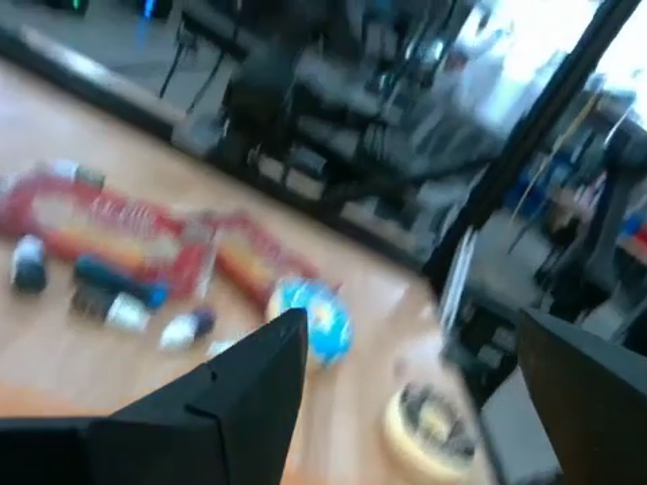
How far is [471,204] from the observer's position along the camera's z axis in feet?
2.119

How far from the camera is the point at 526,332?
0.317 ft

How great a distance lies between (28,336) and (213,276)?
0.164 metres

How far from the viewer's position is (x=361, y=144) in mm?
925

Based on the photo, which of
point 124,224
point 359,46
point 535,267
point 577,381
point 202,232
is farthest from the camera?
point 535,267

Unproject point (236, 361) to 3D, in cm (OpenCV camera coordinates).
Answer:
(-1.5, 2.1, 7.7)

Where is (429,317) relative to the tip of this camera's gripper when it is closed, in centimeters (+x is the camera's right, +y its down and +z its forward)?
(12.7, 8.5, 49.2)

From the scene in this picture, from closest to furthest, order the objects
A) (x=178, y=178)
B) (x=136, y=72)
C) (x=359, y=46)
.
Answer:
(x=359, y=46)
(x=178, y=178)
(x=136, y=72)

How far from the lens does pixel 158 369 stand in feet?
1.007

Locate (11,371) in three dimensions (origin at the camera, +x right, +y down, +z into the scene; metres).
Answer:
(-0.172, 0.072, 0.260)

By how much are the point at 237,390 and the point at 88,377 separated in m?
0.254

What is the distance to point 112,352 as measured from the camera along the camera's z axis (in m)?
0.302

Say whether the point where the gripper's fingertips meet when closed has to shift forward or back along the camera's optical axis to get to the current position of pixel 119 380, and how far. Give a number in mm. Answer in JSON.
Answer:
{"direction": "forward", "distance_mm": 179}

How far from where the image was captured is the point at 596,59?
0.542 metres

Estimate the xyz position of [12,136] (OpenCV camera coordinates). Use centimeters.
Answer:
(-30.4, -10.4, 46.4)

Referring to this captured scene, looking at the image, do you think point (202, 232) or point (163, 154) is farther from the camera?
point (163, 154)

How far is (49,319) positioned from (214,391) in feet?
0.929

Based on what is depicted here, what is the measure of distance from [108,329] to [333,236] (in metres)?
0.392

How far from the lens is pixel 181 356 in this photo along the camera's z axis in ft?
1.068

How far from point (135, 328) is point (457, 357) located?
0.370 m

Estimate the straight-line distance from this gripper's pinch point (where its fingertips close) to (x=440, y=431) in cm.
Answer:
28.7

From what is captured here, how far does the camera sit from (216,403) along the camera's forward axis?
63 millimetres

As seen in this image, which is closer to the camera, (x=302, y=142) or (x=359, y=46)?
(x=359, y=46)

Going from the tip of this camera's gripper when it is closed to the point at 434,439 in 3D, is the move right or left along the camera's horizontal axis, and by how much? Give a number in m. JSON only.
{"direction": "right", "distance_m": 0.067}

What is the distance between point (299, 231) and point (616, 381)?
566mm

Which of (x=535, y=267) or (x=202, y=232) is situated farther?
(x=535, y=267)

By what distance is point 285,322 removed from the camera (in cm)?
9.7
